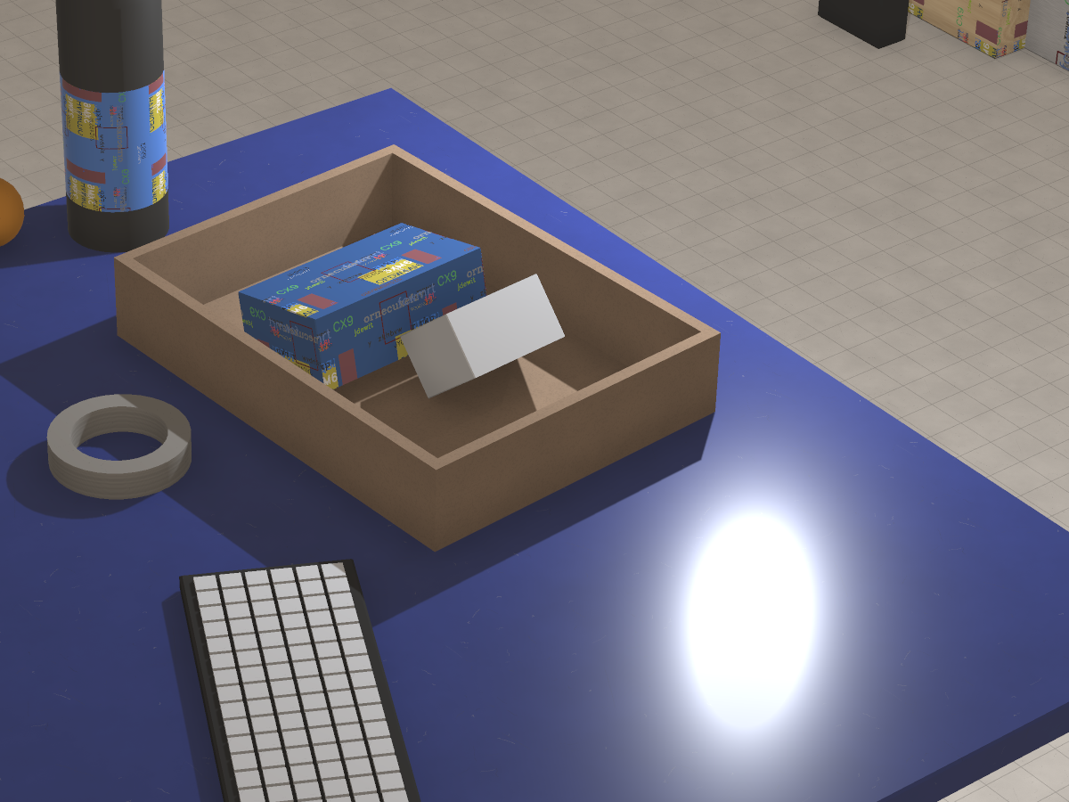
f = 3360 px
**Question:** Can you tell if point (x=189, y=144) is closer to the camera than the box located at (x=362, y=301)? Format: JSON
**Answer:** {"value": false}

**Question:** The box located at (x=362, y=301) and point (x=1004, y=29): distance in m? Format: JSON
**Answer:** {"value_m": 2.42}

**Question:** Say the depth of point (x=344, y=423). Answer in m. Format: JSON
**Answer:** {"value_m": 2.57}

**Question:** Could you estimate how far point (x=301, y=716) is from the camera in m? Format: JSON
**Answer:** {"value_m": 2.34}

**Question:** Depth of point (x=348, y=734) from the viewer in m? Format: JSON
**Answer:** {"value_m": 2.33}

